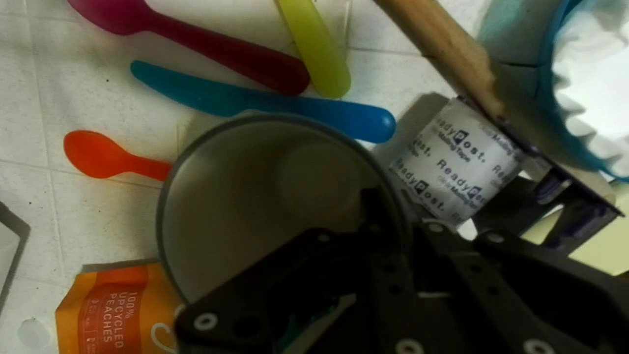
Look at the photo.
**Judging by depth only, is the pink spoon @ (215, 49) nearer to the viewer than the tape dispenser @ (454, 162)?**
No.

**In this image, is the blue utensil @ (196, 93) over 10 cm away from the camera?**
Yes.

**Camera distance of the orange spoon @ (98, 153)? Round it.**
About 26 cm.

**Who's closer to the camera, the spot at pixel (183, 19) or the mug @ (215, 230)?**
The mug @ (215, 230).

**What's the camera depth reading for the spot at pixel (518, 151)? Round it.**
About 18 cm.

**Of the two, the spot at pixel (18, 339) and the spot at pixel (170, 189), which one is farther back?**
The spot at pixel (18, 339).

